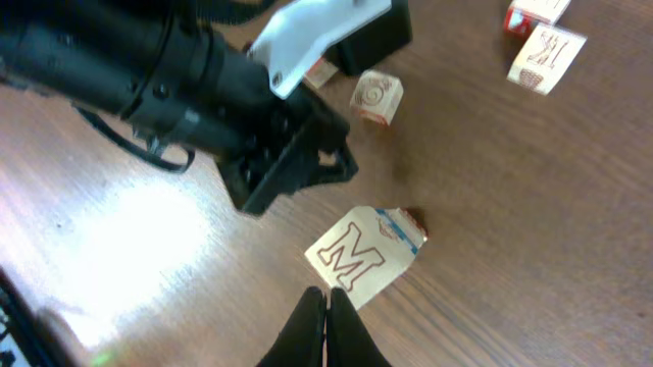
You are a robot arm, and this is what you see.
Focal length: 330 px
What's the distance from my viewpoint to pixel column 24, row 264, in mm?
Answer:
432 millimeters
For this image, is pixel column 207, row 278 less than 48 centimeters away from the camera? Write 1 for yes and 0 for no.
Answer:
1
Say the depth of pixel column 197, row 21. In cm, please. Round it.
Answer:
14 centimeters
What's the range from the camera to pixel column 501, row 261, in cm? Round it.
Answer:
24 centimeters
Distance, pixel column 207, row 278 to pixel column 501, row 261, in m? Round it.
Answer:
0.27 meters
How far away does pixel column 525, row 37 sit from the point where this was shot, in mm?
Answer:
244 millimeters
